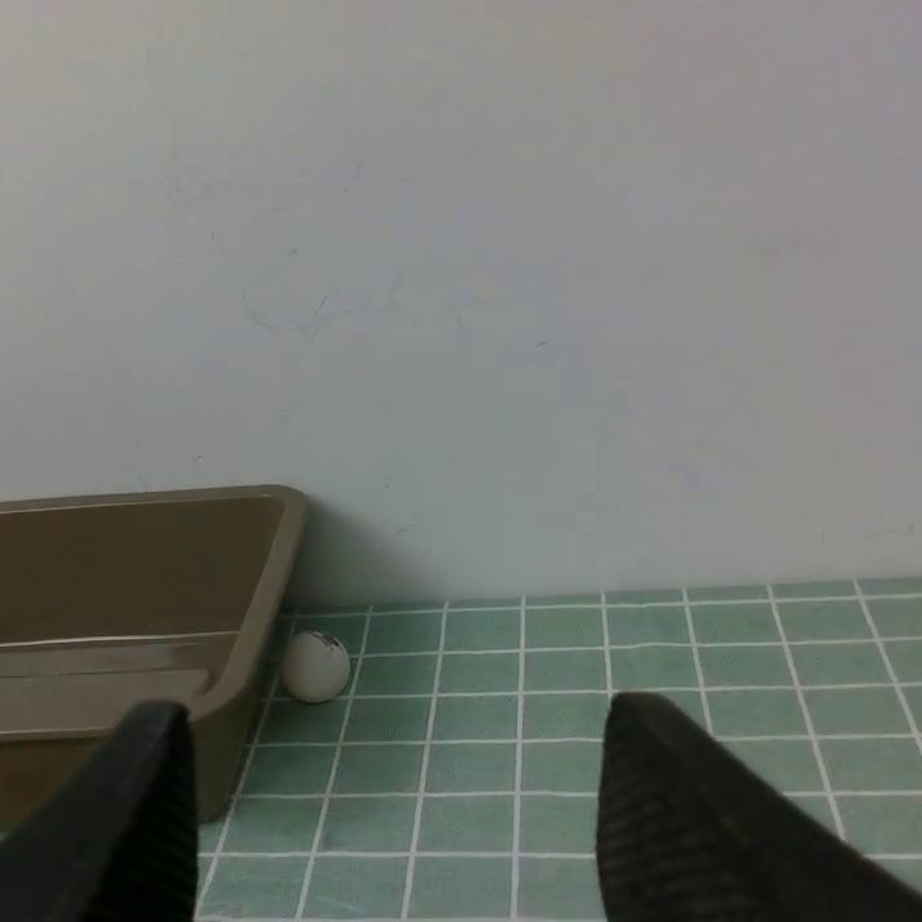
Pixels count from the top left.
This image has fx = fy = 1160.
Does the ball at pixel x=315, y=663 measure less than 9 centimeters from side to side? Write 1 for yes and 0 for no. 1
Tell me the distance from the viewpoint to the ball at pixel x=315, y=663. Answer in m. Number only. 0.647
